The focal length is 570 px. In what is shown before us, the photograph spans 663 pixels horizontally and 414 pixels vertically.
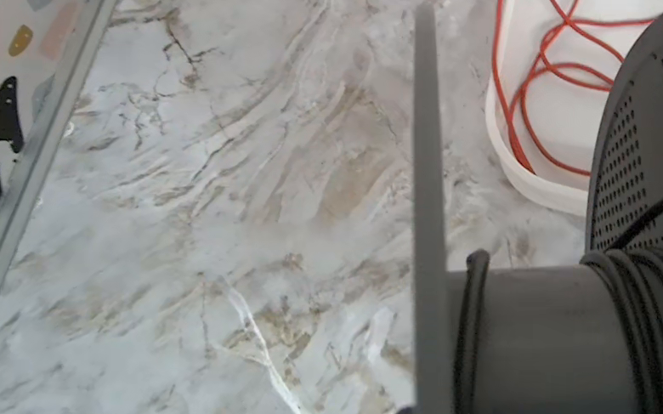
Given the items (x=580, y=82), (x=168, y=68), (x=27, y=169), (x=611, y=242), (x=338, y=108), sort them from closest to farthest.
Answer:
(x=611, y=242), (x=580, y=82), (x=338, y=108), (x=168, y=68), (x=27, y=169)

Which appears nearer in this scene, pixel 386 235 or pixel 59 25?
pixel 386 235

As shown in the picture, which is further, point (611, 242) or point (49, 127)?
point (49, 127)

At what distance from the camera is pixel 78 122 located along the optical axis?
18.11 inches

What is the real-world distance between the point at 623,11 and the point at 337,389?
311mm

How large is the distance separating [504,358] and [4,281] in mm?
406

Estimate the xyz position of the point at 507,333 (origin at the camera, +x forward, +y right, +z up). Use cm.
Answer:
(11.2, 3.5, -2.3)

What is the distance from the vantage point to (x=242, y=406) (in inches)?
14.76

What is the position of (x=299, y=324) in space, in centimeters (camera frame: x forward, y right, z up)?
(37.9, -1.5, -6.5)

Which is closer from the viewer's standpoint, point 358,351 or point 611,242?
point 611,242

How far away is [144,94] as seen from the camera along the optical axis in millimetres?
454

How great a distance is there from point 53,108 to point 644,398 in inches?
19.14

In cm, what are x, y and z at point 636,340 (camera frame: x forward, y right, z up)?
(10.3, 5.8, -2.4)

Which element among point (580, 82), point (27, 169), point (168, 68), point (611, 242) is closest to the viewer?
point (611, 242)

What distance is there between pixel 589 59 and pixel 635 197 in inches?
10.33

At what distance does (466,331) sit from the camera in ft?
0.361

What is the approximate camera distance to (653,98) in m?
0.134

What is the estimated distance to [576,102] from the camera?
0.369m

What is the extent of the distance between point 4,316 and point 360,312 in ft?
0.747

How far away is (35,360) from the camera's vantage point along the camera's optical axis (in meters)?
0.415

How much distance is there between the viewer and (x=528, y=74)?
37.8 cm

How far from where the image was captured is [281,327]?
38.2 centimetres
